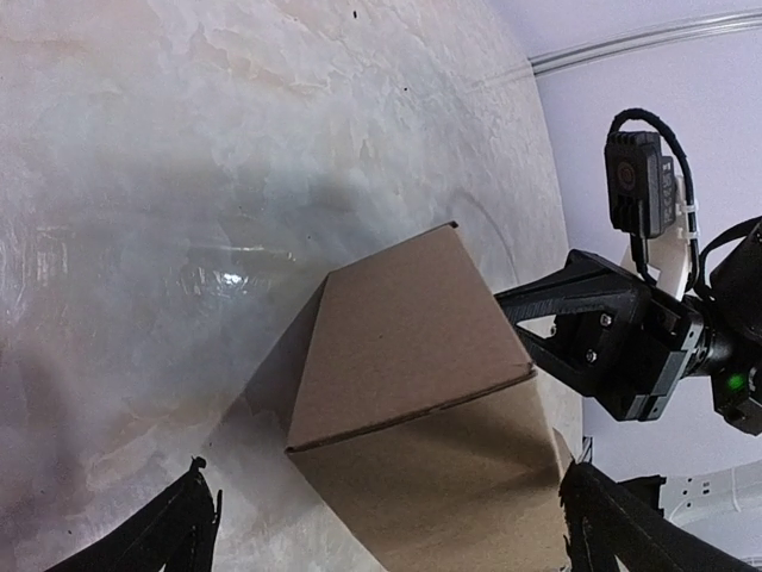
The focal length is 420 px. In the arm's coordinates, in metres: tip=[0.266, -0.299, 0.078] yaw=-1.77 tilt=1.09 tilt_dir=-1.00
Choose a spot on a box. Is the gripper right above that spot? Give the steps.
Box: at (422, 437)
Where the gripper would land: (377, 493)
Error right in the picture: about -0.001 m
Error up in the picture: about 0.015 m
Picture right, in the arm's axes = (cos(yaw), sin(yaw)) = (cos(-1.77), sin(-1.77)) = (-0.198, -0.980)
Picture up, in the arm's axes = (-sin(yaw), cos(yaw)) = (0.980, -0.198)
Move = error right * picture right + error up * picture up = -0.001 * (-0.198, -0.980) + 0.015 * (0.980, -0.198) = (0.015, -0.002) m
Goal = tip + move = (0.266, -0.299) + (0.015, -0.002) = (0.281, -0.301) m
Length of the move = sqrt(0.015^2 + (-0.002)^2) = 0.015 m
Lined up (within 0.02 m)? 0.015 < 0.02, so yes
